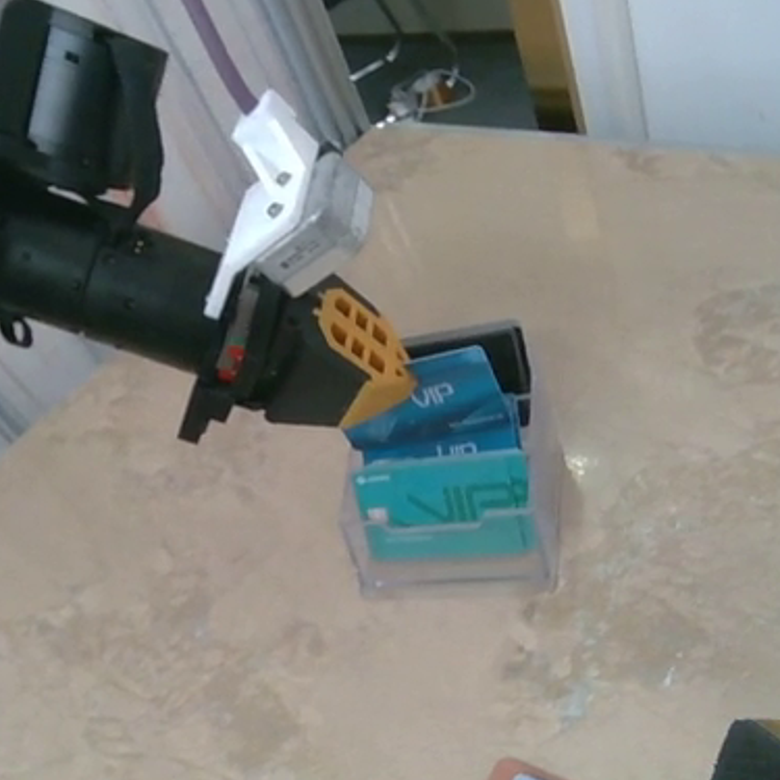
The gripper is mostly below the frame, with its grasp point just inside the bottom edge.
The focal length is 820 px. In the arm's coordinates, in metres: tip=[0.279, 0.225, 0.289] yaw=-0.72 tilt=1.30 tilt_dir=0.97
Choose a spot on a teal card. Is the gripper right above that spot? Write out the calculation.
Teal card: pixel (448, 494)
Going straight down, the gripper lands: below the image
Error right in the image: about -0.022 m
Error up in the image: about 0.255 m
Image right, in the arm's axes = (cos(yaw), sin(yaw)) = (cos(-0.72), sin(-0.72)) = (0.752, -0.659)
Image up, in the arm's axes = (-sin(yaw), cos(yaw)) = (0.659, 0.752)
Move = error right * image right + error up * image up = -0.022 * (0.752, -0.659) + 0.255 * (0.659, 0.752) = (0.152, 0.206) m
Goal = tip + move = (0.279, 0.225) + (0.152, 0.206) = (0.431, 0.431) m
Distance to move = sqrt(0.152^2 + 0.206^2) = 0.256 m
Lined up (within 0.02 m)? 0.256 >= 0.02, so no
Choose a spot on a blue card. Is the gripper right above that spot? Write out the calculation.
Blue card: pixel (448, 406)
Going straight down, the gripper lands: below the image
Error right in the image: about -0.010 m
Error up in the image: about 0.293 m
Image right, in the arm's axes = (cos(yaw), sin(yaw)) = (cos(-0.72), sin(-0.72)) = (0.752, -0.659)
Image up, in the arm's axes = (-sin(yaw), cos(yaw)) = (0.659, 0.752)
Move = error right * image right + error up * image up = -0.010 * (0.752, -0.659) + 0.293 * (0.659, 0.752) = (0.186, 0.227) m
Goal = tip + move = (0.279, 0.225) + (0.186, 0.227) = (0.465, 0.452) m
Distance to move = sqrt(0.186^2 + 0.227^2) = 0.293 m
Lined up (within 0.02 m)? 0.293 >= 0.02, so no
